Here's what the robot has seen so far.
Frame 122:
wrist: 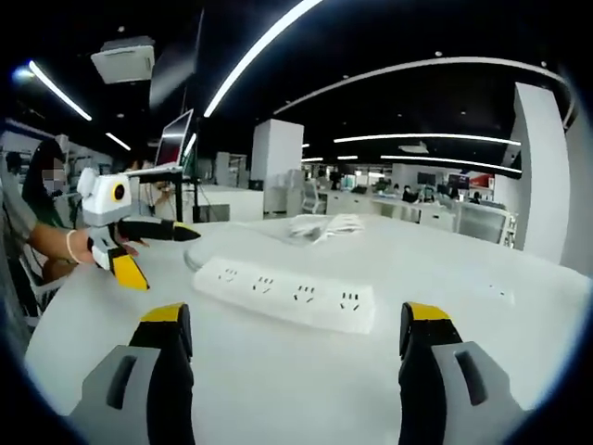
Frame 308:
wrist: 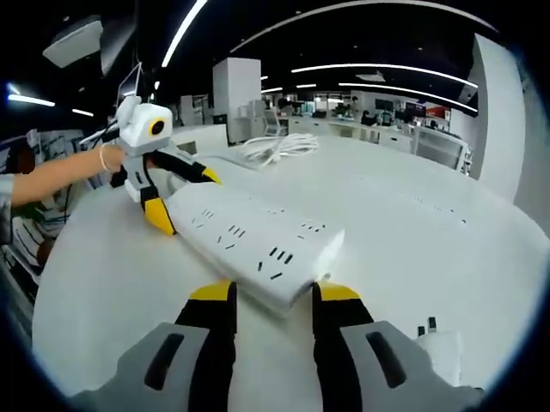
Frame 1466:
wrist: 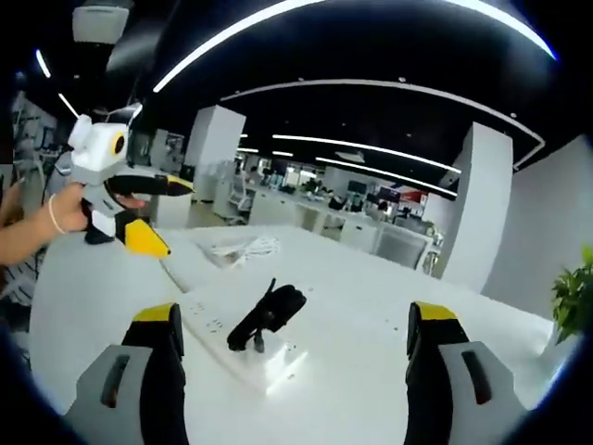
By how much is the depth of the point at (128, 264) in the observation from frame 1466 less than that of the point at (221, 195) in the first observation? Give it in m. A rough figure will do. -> 1.68
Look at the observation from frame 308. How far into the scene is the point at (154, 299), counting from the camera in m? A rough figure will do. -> 0.12
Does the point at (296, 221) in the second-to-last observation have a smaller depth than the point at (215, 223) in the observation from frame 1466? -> Yep
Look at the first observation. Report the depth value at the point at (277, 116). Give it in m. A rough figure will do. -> 4.75
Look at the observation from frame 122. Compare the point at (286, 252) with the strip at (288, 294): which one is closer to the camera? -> strip at (288, 294)
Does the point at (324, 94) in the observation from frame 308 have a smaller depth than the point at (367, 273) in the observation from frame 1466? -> Nope
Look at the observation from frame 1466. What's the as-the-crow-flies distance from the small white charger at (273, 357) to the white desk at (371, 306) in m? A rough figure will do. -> 0.37
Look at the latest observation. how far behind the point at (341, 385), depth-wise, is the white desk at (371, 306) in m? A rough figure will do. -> 0.25
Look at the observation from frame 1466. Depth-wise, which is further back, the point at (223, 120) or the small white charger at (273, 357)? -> point at (223, 120)
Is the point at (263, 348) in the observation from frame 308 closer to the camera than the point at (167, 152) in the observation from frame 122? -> Yep
